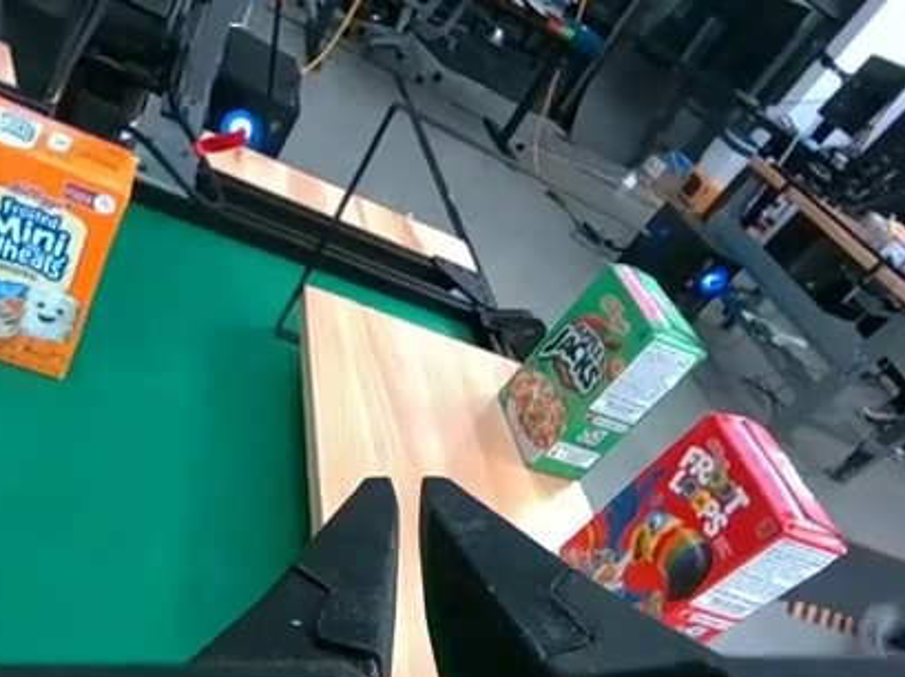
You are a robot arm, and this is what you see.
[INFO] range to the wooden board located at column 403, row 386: 46.7 centimeters
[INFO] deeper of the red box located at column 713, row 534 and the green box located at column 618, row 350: the green box
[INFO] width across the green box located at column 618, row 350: 8.1 centimeters
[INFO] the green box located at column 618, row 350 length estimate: 12.7 centimeters
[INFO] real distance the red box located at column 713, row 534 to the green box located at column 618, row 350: 12.4 centimeters
